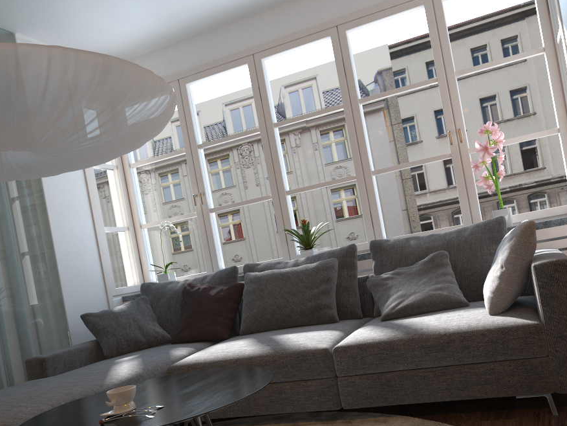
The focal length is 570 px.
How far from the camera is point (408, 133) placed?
5879 centimetres

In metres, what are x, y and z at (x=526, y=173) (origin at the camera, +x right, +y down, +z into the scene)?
(22.57, -3.67, 53.13)

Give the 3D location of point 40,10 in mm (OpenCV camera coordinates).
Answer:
(-1618, -1342, 3979)

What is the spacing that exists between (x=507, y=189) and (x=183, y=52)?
54.0 metres

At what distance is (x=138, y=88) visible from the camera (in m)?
2.16

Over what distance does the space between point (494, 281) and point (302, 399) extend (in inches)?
42.5

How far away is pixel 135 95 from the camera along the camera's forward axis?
2.17 meters

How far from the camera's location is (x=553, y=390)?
233cm

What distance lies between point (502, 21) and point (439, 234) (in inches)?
2229

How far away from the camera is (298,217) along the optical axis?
62.9 m

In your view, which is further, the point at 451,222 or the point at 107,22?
the point at 451,222

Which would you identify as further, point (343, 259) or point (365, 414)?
point (343, 259)

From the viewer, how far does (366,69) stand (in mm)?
59285

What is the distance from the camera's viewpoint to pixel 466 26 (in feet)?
182

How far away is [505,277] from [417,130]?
57783mm

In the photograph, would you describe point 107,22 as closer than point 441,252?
No

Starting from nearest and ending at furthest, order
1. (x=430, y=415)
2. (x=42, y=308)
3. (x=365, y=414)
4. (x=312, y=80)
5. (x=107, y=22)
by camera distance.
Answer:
1. (x=430, y=415)
2. (x=365, y=414)
3. (x=42, y=308)
4. (x=107, y=22)
5. (x=312, y=80)

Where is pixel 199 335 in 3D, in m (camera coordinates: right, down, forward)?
(-0.54, 0.79, 3.65)

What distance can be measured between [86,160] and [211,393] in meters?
1.32

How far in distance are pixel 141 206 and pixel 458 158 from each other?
39.4 metres

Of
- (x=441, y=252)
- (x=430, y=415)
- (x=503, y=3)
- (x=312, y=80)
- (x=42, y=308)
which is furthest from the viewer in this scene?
(x=312, y=80)

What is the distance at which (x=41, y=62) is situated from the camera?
1.85 metres

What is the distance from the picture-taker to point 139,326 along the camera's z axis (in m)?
3.83
